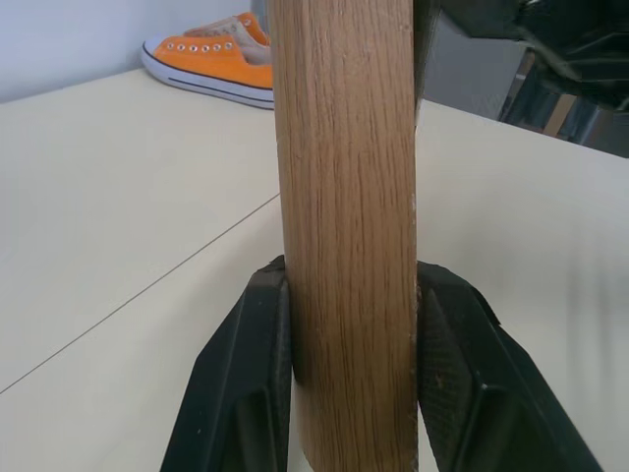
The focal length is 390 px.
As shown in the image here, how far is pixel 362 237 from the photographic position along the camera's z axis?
0.077 metres

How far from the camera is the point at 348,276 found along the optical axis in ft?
0.252

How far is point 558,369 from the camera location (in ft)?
0.826

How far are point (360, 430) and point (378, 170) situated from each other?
54 millimetres

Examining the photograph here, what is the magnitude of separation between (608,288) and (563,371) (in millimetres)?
113

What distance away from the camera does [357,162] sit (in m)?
0.078

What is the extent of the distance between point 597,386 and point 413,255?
9.79 inches

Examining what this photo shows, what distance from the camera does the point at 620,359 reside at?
0.262 meters

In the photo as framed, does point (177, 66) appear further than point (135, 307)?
Yes

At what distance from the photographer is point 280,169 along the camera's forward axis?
0.087 m

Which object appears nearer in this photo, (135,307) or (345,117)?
(345,117)

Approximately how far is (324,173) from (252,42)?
572mm

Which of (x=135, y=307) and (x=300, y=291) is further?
(x=135, y=307)

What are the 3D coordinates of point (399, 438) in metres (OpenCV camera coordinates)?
(0.018, 0.043, 0.082)

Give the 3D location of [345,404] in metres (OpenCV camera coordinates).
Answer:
(0.007, 0.035, 0.080)

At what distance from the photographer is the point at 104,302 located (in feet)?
0.826

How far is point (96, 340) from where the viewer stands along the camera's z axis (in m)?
0.230

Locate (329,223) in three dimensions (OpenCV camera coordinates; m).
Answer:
(0.003, -0.003, 0.078)

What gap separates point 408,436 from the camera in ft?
0.272

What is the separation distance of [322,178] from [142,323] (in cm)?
21.0

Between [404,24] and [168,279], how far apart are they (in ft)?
0.799

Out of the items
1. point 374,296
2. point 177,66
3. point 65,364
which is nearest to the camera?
point 374,296

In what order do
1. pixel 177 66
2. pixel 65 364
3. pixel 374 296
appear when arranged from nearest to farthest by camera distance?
1. pixel 374 296
2. pixel 65 364
3. pixel 177 66
